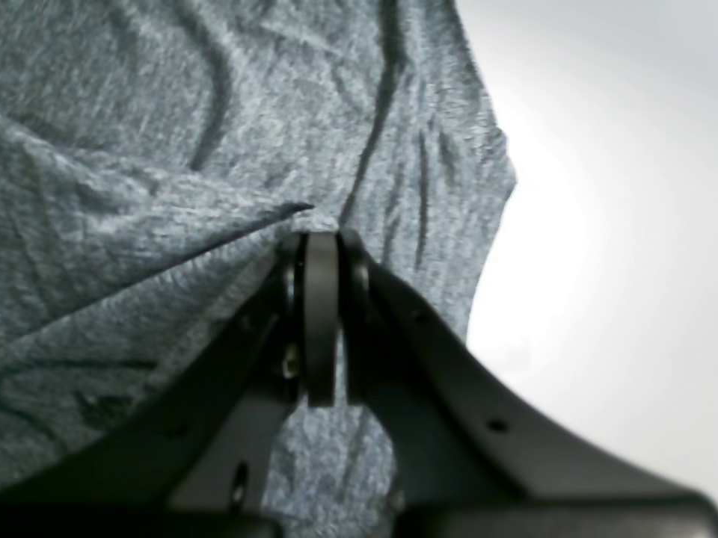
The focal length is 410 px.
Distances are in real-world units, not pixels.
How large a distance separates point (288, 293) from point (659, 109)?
29.0 cm

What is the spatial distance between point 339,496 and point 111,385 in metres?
0.098

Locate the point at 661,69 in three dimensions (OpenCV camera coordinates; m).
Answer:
(0.196, -0.130, 0.276)

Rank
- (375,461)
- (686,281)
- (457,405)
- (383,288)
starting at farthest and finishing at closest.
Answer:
(686,281)
(375,461)
(383,288)
(457,405)

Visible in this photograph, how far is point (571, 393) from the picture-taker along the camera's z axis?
0.685ft

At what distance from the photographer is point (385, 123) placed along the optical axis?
0.677 feet

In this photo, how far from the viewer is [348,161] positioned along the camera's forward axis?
19.8 cm

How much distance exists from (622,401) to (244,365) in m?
0.219

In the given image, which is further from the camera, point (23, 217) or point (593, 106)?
point (593, 106)

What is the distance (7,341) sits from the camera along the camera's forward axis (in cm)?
12.8

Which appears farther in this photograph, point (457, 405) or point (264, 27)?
point (264, 27)

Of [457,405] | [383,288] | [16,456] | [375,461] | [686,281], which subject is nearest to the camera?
[457,405]

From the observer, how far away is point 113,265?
0.138 m

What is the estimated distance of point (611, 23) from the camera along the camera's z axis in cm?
27.1

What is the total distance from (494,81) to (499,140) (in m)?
0.039

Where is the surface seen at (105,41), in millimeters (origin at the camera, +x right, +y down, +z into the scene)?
(-115, -103, 178)

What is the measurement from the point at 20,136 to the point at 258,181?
0.087 metres

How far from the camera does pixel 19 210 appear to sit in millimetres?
132

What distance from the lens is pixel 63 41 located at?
0.567ft

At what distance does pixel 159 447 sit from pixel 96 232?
0.112 m

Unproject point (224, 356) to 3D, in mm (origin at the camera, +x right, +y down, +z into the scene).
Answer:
(-24, 16, 72)

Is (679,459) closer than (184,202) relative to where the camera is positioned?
No

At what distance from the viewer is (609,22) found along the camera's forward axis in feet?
0.888
